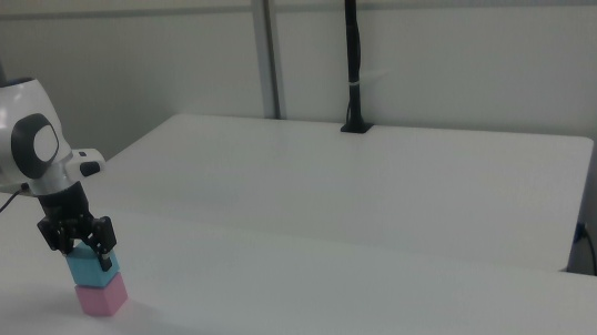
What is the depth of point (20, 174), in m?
0.983
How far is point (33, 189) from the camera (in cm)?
110.4
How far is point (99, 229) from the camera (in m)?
1.150
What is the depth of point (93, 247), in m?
1.183
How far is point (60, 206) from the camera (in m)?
1.122
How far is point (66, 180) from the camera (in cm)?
110.1
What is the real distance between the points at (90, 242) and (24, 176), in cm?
21.2
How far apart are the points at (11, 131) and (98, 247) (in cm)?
28.0
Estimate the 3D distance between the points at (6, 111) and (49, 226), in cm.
26.2
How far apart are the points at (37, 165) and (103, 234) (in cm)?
19.8
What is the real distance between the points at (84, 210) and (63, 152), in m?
0.109
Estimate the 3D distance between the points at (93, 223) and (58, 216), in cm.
6.0
